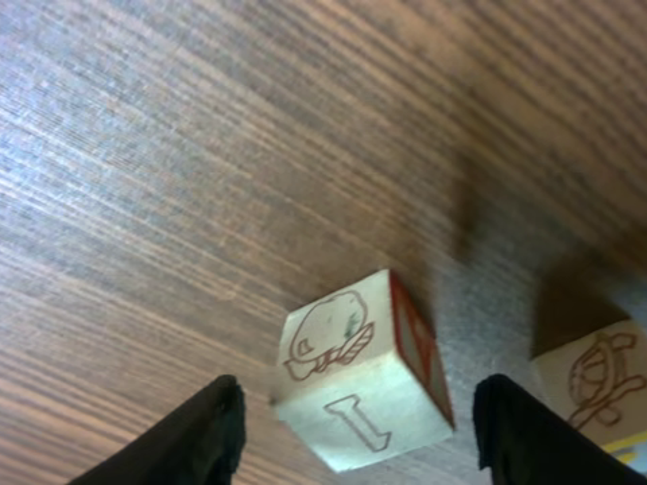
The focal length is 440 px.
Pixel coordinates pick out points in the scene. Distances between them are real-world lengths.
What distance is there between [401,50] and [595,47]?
1.47 inches

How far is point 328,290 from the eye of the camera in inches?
4.42

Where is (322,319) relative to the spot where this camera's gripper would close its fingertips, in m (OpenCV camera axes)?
(-0.009, -0.015, 0.011)

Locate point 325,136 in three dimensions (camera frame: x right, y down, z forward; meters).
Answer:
(0.001, -0.022, 0.093)

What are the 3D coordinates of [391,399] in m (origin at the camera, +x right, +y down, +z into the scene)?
(0.014, 0.032, 0.089)

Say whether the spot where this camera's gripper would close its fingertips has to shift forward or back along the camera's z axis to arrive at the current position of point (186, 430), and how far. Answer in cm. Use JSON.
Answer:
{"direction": "back", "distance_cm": 2.4}

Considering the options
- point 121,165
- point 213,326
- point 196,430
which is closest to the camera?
point 196,430

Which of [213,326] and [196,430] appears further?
[213,326]

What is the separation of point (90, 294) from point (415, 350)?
0.085m

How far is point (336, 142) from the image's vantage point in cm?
9.3

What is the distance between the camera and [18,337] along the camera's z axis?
5.13 inches

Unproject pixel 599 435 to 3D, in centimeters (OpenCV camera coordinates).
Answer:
(6.3, 4.4, 9.3)

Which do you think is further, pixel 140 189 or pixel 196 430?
pixel 140 189

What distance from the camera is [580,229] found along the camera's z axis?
9.7 centimetres

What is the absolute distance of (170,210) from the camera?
105mm

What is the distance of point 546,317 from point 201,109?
0.098 m

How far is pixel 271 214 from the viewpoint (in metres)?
0.103

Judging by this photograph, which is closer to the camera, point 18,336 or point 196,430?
point 196,430

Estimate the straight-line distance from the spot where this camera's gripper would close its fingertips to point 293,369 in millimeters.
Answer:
17

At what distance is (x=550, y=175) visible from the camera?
3.60 inches

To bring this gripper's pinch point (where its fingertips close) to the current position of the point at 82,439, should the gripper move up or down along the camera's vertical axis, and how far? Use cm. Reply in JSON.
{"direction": "down", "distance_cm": 3.2}

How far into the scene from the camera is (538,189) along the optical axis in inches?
3.67

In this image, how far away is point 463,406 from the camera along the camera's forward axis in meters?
0.130

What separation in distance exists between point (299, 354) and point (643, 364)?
0.270 ft

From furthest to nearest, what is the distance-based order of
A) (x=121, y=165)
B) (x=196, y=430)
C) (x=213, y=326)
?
(x=213, y=326) > (x=121, y=165) > (x=196, y=430)

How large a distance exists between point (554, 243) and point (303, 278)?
6.2 cm

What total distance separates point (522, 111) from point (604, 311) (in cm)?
6.0
